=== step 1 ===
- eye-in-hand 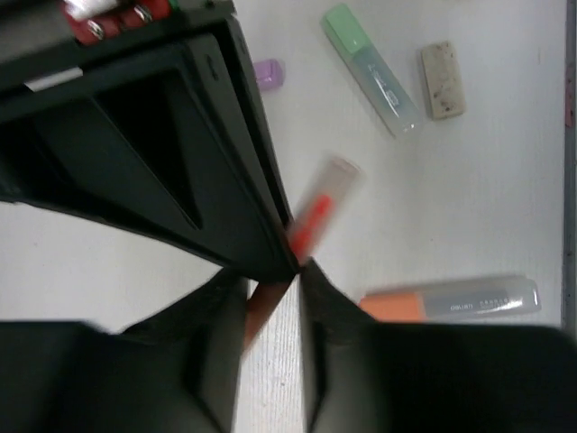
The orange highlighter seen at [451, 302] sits 24.0 cm from the camera.
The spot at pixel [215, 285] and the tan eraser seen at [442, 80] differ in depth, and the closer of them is the spot at pixel [215, 285].
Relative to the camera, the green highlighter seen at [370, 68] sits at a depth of 26.3 cm.
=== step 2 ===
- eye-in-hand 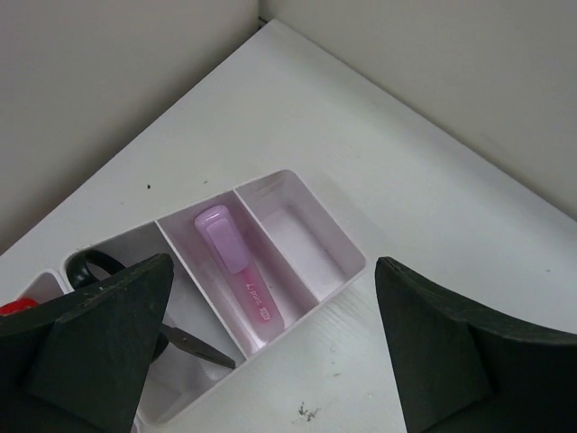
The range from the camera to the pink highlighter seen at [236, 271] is 23.6 cm.
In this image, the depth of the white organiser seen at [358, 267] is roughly 25.5 cm.
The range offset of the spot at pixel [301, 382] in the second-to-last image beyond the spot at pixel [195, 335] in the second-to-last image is 21.6 cm.
